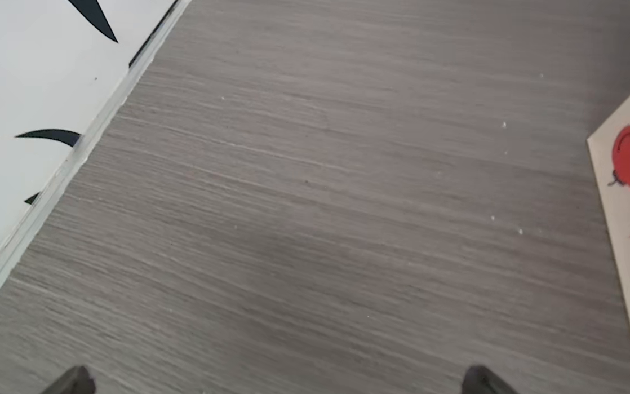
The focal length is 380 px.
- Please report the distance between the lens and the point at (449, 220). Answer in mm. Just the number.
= 233
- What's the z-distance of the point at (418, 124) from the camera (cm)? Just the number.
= 26.9
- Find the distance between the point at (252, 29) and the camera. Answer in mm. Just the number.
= 320
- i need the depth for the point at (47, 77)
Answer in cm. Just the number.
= 28.4
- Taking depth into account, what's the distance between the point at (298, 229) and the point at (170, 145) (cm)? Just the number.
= 11.2
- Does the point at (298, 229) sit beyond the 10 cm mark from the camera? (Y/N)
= Y.
